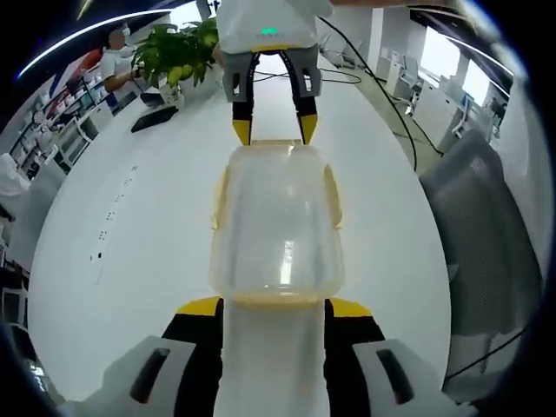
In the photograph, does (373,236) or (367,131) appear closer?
(373,236)

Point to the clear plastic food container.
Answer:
(274, 228)

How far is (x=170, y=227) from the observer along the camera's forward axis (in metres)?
0.236

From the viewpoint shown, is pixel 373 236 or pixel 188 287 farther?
pixel 373 236

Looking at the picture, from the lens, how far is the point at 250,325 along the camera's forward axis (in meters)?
0.171

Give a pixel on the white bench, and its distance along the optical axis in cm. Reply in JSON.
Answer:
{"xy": [130, 234], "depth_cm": 23.0}

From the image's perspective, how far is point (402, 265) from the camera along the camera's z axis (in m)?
0.196

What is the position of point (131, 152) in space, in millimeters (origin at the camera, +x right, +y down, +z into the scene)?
(-378, -167, 355)

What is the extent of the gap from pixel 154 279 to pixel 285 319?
6.88 inches

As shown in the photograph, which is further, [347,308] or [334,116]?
[334,116]

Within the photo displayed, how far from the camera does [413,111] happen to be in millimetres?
2093

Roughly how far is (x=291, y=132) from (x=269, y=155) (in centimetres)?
14.4

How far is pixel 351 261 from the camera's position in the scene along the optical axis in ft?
0.674

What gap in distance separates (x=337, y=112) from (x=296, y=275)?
41.7 cm

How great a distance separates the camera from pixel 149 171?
0.997ft

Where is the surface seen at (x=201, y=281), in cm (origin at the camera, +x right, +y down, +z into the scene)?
(-8.7, 7.9, 19.6)

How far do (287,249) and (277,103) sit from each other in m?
0.407

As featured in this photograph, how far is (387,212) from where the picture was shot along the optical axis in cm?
23.9

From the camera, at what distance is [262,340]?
0.161 m
